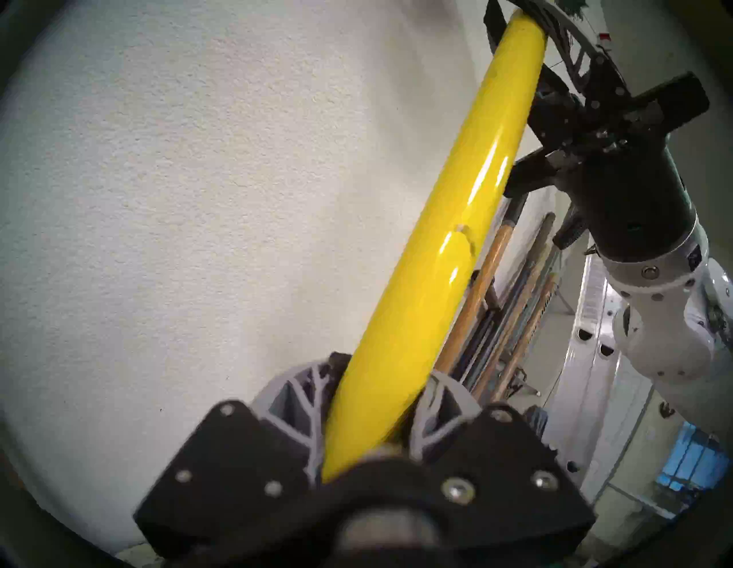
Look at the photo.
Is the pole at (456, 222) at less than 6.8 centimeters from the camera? no
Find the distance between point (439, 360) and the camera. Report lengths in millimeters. ~628 millimeters
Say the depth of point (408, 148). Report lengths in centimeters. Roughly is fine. ~42 centimeters
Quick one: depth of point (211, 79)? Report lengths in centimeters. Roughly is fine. ~23 centimeters
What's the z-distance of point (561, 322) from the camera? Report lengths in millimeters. ~2526 millimeters
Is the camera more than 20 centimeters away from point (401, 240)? yes
